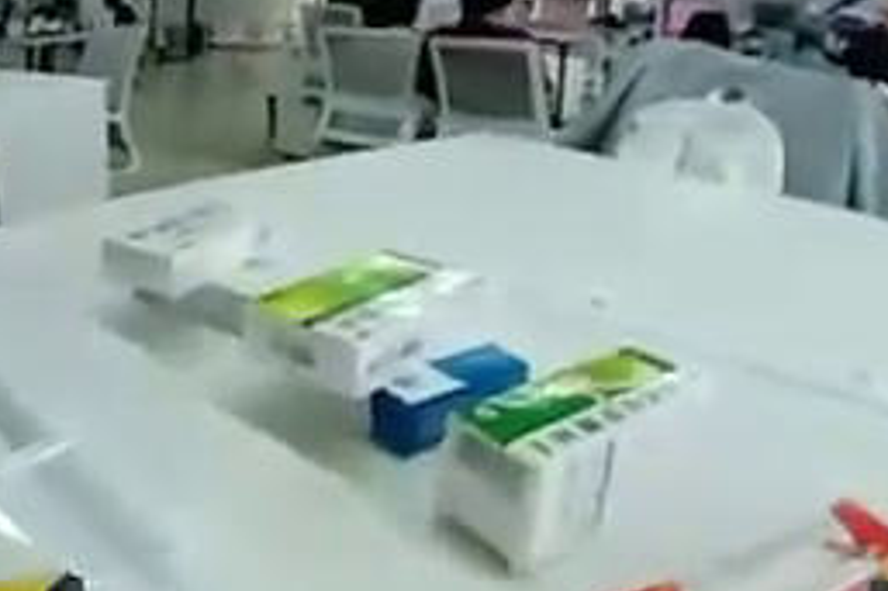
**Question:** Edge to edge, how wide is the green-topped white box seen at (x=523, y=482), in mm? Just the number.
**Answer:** 58

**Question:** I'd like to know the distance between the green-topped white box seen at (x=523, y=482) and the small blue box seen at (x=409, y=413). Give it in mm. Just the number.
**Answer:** 95

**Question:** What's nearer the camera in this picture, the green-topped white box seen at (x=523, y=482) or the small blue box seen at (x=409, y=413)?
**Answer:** green-topped white box

